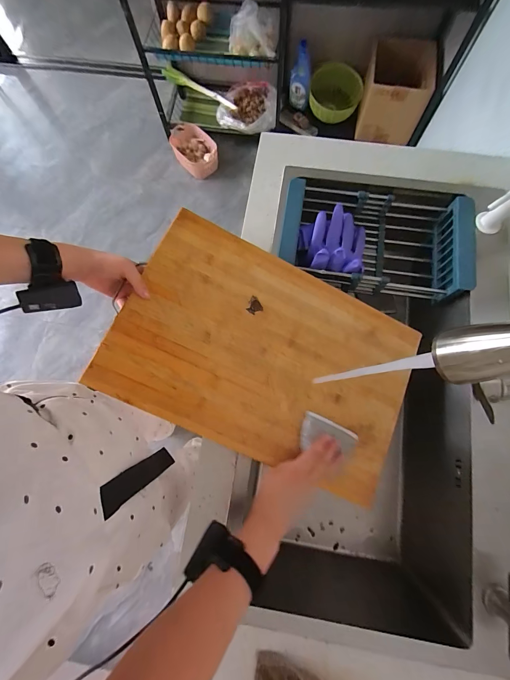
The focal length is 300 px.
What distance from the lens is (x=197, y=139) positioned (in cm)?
141.6

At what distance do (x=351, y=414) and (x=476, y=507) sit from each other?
24.1 cm

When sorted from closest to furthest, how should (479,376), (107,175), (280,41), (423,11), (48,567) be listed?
(48,567) → (479,376) → (423,11) → (280,41) → (107,175)

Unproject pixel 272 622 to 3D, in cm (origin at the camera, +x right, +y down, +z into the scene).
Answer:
(2.4, 39.3, 41.9)

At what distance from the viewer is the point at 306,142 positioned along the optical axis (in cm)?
59.8

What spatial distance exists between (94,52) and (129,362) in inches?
83.09

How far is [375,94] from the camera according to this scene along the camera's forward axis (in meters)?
1.142

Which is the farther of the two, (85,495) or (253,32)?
(253,32)

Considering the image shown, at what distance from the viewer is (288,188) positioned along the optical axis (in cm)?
59.4

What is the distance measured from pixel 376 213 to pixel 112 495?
671 millimetres

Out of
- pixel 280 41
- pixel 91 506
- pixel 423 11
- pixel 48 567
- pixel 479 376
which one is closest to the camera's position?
pixel 48 567

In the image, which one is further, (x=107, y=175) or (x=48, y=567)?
(x=107, y=175)

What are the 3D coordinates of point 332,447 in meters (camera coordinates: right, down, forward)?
(0.118, 0.163, 0.457)

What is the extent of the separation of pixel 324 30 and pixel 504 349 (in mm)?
1459

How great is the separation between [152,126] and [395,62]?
1163 millimetres

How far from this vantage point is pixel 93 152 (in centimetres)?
150.0

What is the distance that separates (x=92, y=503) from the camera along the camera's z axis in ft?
0.875

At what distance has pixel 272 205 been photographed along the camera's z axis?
0.591 meters

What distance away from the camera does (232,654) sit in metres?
0.410

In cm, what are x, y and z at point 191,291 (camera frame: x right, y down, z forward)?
(-10.1, -7.6, 47.4)

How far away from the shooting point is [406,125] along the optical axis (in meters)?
1.257

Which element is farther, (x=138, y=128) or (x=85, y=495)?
(x=138, y=128)

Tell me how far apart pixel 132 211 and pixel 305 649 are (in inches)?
62.88
